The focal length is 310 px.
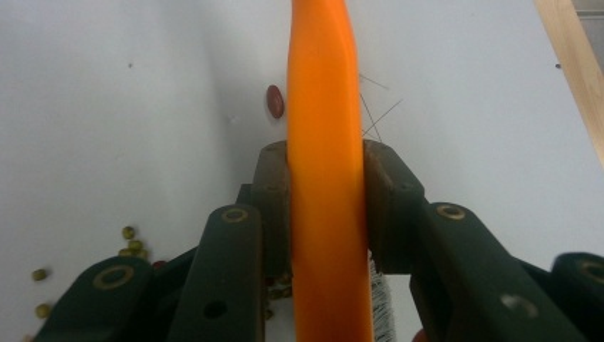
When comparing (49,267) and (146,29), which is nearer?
(49,267)

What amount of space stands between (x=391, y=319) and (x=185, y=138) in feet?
0.40

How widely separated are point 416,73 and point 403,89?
0.02 m

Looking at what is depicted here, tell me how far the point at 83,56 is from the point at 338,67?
10.7 centimetres

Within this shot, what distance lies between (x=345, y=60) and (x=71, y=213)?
10.8 centimetres

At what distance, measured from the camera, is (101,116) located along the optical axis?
0.12m

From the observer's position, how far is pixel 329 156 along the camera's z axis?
0.08 meters

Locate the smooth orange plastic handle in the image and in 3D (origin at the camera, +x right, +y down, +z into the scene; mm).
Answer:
(324, 178), at (6, 2, 83)

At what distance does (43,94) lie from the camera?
11.5cm

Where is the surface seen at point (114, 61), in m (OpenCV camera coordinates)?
(-0.077, -0.045, 0.126)

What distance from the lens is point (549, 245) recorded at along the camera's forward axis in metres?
0.19

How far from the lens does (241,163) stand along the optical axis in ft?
0.44

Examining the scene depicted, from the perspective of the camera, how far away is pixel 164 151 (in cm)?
12.6

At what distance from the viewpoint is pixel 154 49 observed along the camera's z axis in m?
0.13

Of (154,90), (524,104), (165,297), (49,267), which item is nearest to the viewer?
(165,297)

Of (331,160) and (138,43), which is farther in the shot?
(138,43)

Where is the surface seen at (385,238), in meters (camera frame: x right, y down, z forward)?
(0.022, 0.017, 0.079)

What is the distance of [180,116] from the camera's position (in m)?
0.13
